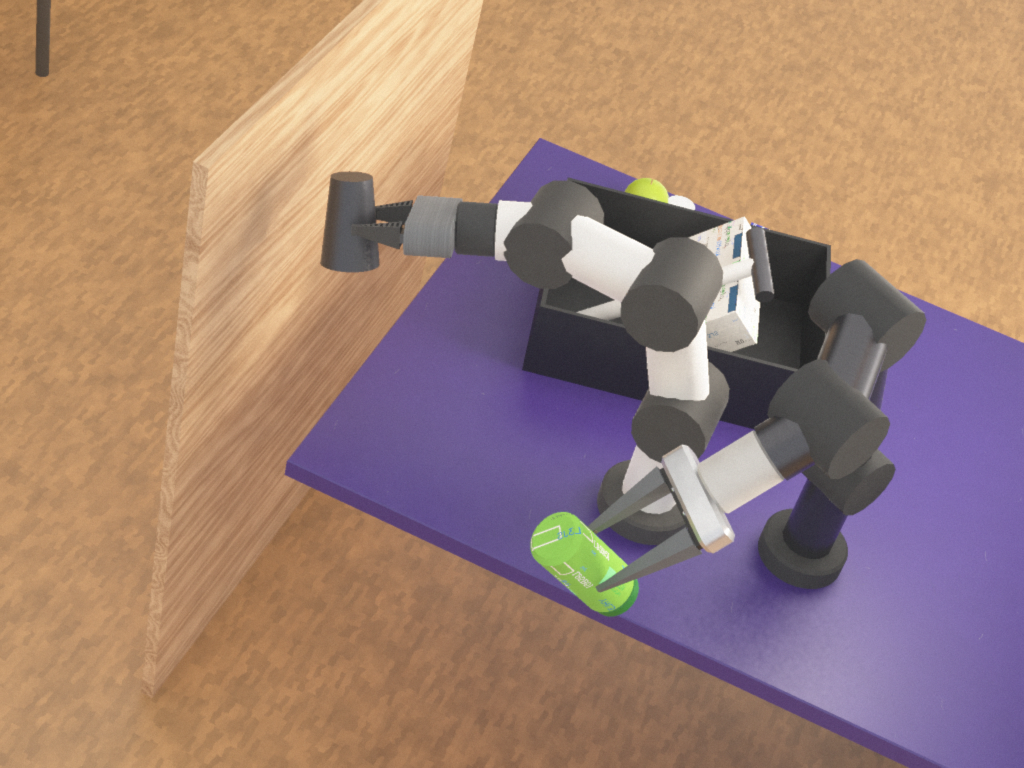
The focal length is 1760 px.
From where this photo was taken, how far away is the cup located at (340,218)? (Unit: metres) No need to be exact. 2.2 m
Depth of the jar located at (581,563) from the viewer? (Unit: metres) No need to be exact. 1.8 m
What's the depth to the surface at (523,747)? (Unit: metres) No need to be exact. 2.7 m
